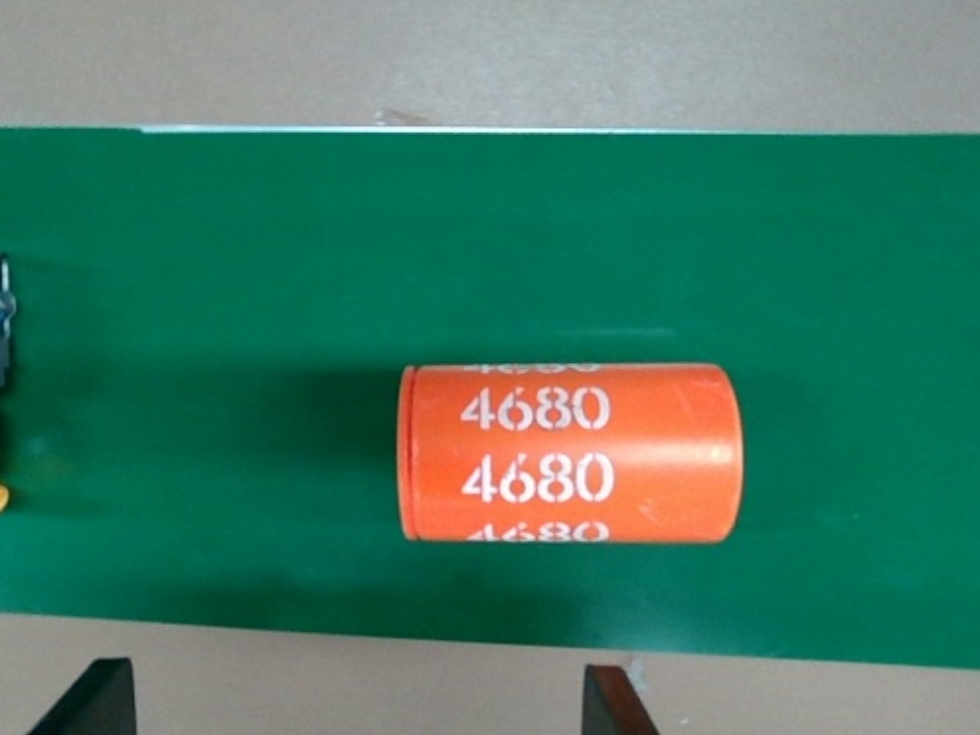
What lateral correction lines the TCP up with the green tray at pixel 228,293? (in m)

left 0.042

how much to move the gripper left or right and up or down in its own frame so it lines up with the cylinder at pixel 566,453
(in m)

right 0.045 and up 0.047

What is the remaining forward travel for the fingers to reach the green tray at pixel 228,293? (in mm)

63

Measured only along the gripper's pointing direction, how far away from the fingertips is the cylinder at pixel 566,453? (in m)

0.016

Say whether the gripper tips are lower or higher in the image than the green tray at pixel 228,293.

lower

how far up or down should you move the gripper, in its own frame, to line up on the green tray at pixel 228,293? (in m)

up 0.085

